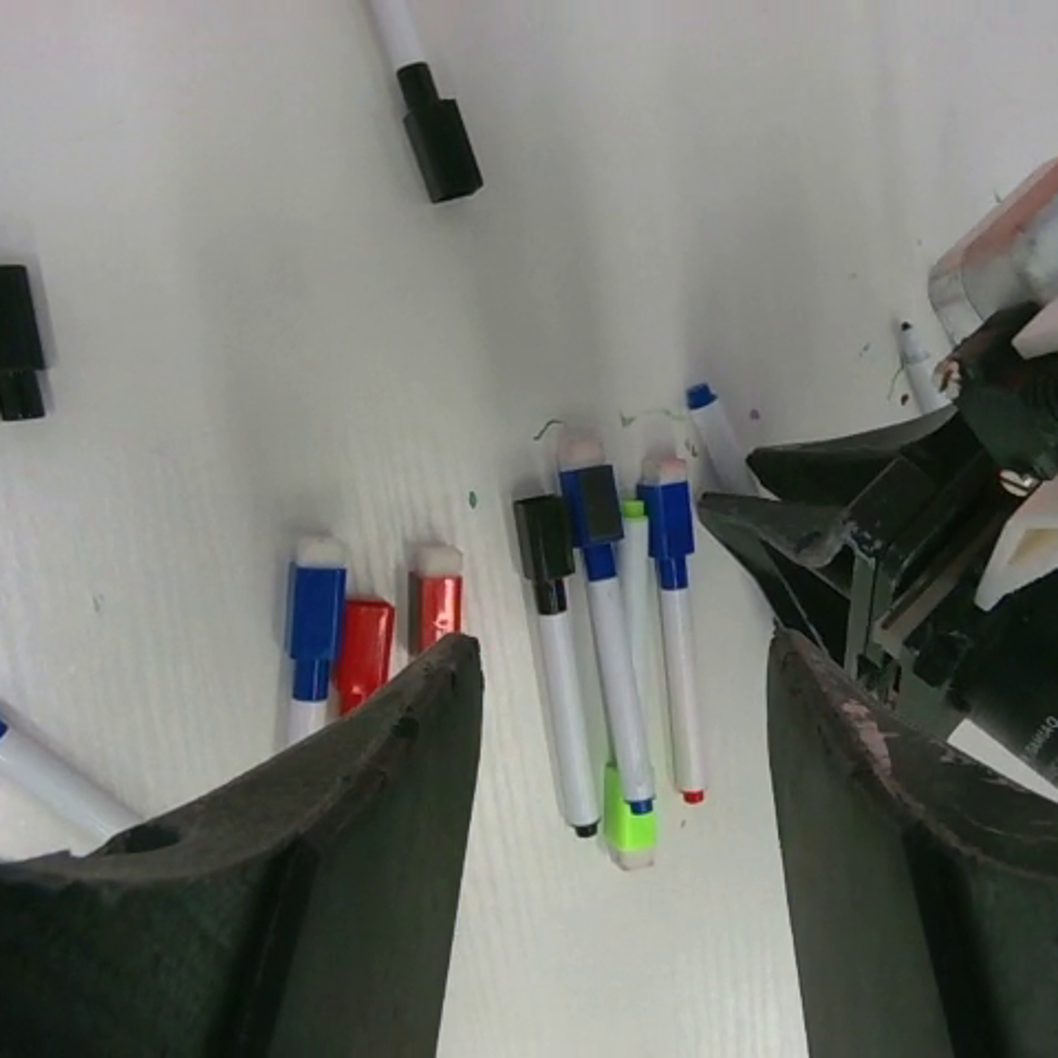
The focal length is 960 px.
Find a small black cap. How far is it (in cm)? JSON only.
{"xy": [435, 120], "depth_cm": 24.3}
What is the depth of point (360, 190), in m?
0.247
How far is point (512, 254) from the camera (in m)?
0.268
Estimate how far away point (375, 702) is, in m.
0.111
